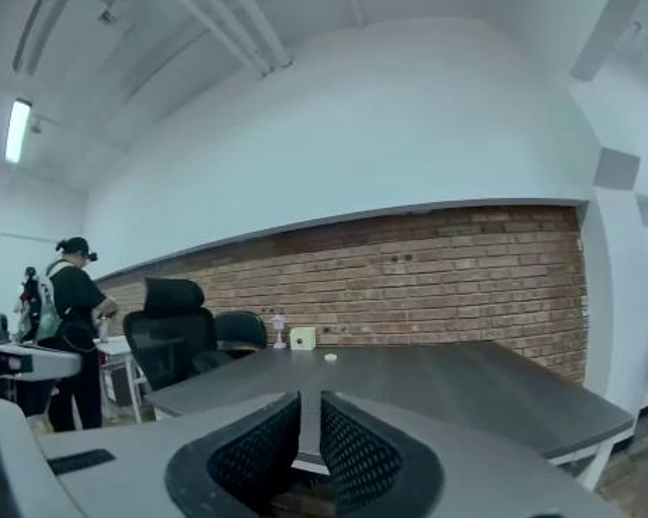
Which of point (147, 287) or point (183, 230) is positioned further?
point (183, 230)

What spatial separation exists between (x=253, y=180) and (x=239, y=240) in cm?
39.3

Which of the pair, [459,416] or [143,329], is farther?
[143,329]

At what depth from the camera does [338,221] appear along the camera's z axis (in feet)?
3.690

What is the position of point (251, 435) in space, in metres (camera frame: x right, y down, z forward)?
(-0.027, 0.067, 0.061)

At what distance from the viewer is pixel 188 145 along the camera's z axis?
5.137 feet

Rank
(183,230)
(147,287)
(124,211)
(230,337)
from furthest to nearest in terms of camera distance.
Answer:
(124,211) → (183,230) → (230,337) → (147,287)

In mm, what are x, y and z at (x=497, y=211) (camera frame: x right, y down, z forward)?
(918, -272, 962)

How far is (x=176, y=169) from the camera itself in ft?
5.121

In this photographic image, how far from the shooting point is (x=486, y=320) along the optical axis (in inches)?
35.12

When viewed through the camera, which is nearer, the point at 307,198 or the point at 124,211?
the point at 307,198

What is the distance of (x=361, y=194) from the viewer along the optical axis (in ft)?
3.417

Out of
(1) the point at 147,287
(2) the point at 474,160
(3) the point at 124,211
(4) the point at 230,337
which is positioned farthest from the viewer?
(3) the point at 124,211

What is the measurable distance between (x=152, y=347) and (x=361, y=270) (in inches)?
40.04

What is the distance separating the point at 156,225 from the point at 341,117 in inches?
65.83

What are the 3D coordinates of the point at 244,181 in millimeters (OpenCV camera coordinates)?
(-499, -503, 1279)

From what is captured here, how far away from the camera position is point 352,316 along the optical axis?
1.087 metres

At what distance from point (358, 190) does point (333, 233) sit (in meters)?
0.279

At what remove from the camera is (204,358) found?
2.519 ft

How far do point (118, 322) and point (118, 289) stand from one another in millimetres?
383

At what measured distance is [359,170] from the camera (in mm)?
1066

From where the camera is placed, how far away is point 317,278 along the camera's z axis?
3.863 feet

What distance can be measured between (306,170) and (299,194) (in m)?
0.149
